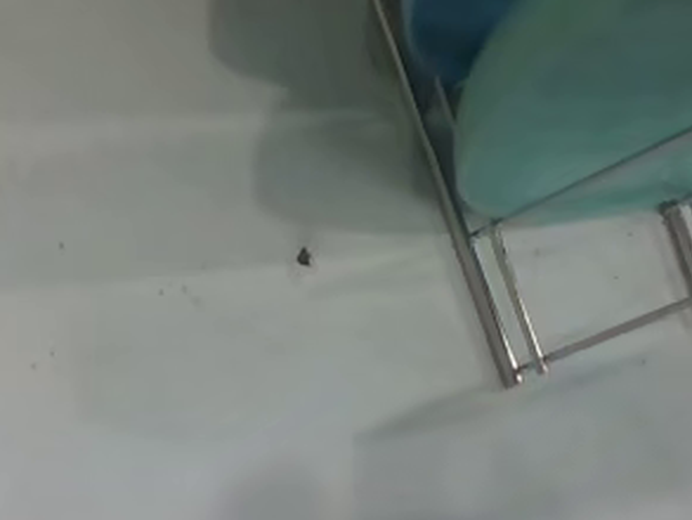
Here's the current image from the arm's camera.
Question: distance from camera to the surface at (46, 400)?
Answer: 29.8 cm

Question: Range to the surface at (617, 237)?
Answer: 41.0 cm

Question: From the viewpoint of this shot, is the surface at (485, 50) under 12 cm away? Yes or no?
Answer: No

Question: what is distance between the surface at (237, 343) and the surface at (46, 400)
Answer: 4.9 cm

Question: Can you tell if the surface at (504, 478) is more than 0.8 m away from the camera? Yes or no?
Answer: No

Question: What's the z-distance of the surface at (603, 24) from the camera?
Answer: 25.3 cm

